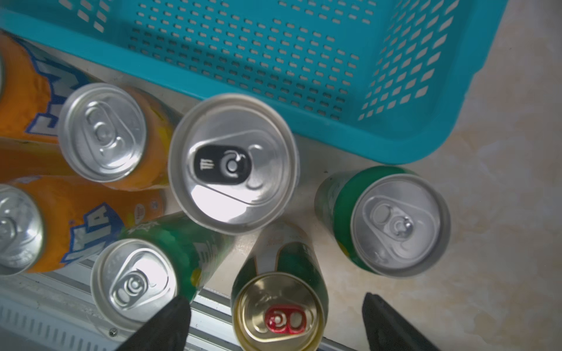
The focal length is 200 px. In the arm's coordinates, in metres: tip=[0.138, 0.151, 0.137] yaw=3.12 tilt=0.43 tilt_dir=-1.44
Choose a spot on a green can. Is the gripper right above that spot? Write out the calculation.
Green can: pixel (383, 212)
Going straight down, the gripper lands at: (281, 275)
Gap right in the image ≈ 0.057 m
Gap up in the image ≈ 0.036 m
Image right, in the arm's axes = (cos(yaw), sin(yaw)) = (cos(3.12), sin(3.12)) = (-1.000, 0.022)
Image up, in the arm's axes = (-sin(yaw), cos(yaw)) = (-0.022, -1.000)
Move = gap right * image right + gap up * image up = 0.057 * (-1.000, 0.022) + 0.036 * (-0.022, -1.000) = (-0.058, -0.035) m
Target = tip + move = (0.138, 0.151) + (-0.058, -0.035) = (0.080, 0.116) m
Distance to move = sqrt((-0.058)^2 + (-0.035)^2) = 0.068 m
Lined up (within 0.02 m)? 0.068 >= 0.02, so no
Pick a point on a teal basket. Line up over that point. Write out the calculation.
Teal basket: pixel (363, 70)
Going straight down, the gripper lands at: (281, 275)
Gap right in the image ≈ 0.081 m
Gap up in the image ≈ 0.161 m
Image right, in the arm's axes = (cos(yaw), sin(yaw)) = (cos(3.12), sin(3.12)) = (-1.000, 0.022)
Image up, in the arm's axes = (-sin(yaw), cos(yaw)) = (-0.022, -1.000)
Move = gap right * image right + gap up * image up = 0.081 * (-1.000, 0.022) + 0.161 * (-0.022, -1.000) = (-0.085, -0.159) m
Target = tip + move = (0.138, 0.151) + (-0.085, -0.159) = (0.053, -0.008) m
Distance to move = sqrt((-0.085)^2 + (-0.159)^2) = 0.180 m
Lined up already (within 0.02 m)? 0.180 >= 0.02, so no
